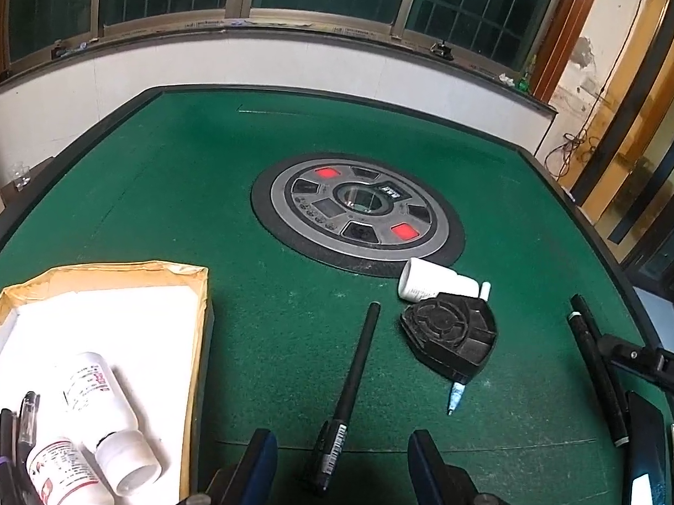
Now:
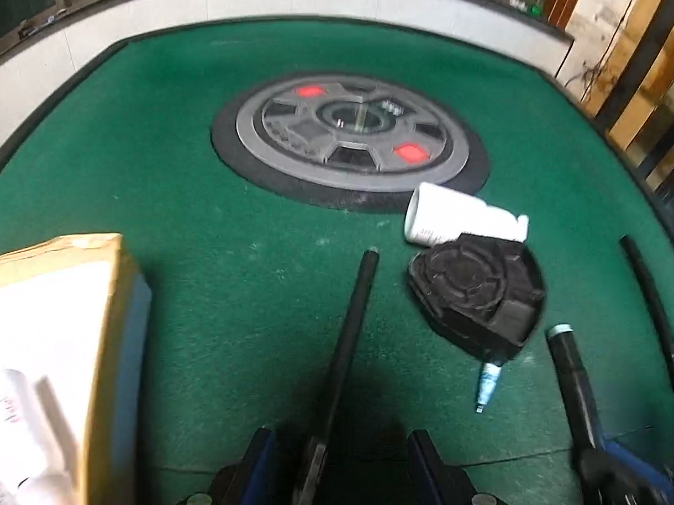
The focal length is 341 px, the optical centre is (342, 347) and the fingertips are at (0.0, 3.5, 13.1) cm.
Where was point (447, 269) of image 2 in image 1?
[428, 316]
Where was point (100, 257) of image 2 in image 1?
[188, 283]
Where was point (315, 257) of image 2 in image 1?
[334, 305]
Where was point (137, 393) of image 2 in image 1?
[206, 385]
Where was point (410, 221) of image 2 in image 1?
[403, 283]
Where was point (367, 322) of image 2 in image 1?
[371, 351]
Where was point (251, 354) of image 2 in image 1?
[289, 366]
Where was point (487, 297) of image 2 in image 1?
[455, 335]
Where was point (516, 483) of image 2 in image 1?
[480, 468]
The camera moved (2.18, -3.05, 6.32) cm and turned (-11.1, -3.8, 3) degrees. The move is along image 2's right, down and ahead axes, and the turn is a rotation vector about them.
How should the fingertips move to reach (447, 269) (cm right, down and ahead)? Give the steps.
Same point in image 1: (428, 316)
Lens distortion: too large to triangulate
Depth ≈ 14.5 cm
Right of the camera ≈ 4.7 cm
Down from the camera ≈ -3.5 cm
From the fingertips = (right, down, depth) − fingertips = (4.7, -3.5, 14.5) − (0.0, 3.5, 13.1) = (4.7, -7.0, 1.4) cm
Between the fingers? no
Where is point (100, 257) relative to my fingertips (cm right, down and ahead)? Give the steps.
Same point in image 1: (188, 283)
Lens distortion: too large to triangulate
Depth ≈ 11.5 cm
Right of the camera ≈ -10.3 cm
Down from the camera ≈ -3.9 cm
From the fingertips = (right, down, depth) − fingertips = (-10.3, -3.9, 11.5) − (0.0, 3.5, 13.1) = (-10.3, -7.4, -1.6) cm
Between the fingers? no
